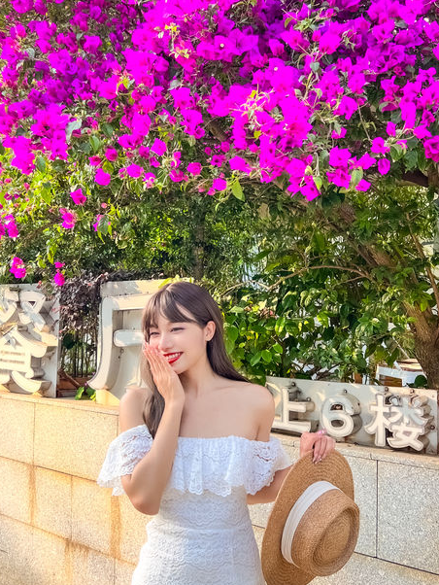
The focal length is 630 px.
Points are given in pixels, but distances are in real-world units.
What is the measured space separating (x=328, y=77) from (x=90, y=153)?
0.77m

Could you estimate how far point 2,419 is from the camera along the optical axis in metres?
4.21

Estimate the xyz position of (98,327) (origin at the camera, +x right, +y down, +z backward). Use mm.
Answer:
(-819, 240, -4242)

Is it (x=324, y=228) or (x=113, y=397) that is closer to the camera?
(x=324, y=228)

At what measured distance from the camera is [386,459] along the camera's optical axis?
2505 millimetres

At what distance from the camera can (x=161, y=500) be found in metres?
1.82

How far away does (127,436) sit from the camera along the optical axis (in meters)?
1.77

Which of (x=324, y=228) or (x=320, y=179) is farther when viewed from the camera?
(x=324, y=228)

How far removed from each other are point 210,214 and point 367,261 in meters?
1.47

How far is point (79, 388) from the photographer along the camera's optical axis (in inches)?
167

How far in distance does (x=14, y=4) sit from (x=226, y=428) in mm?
1428

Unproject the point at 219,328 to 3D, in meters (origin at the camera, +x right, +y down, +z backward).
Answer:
(0.00, 0.11, -1.92)

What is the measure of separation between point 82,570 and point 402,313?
2424mm

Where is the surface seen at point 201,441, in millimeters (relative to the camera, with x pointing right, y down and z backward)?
(-52, 428, -1796)

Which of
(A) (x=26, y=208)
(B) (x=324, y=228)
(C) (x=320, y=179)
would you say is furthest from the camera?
(A) (x=26, y=208)

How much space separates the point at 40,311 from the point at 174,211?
1.06 meters

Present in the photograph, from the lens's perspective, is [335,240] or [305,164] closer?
[305,164]

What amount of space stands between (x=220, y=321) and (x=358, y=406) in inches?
42.4

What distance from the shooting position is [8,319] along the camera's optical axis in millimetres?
4180

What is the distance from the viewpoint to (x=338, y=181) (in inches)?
69.3

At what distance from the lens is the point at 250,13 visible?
1.85 metres

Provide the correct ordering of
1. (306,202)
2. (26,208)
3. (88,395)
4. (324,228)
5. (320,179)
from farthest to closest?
1. (88,395)
2. (26,208)
3. (324,228)
4. (306,202)
5. (320,179)

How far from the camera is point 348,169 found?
177cm
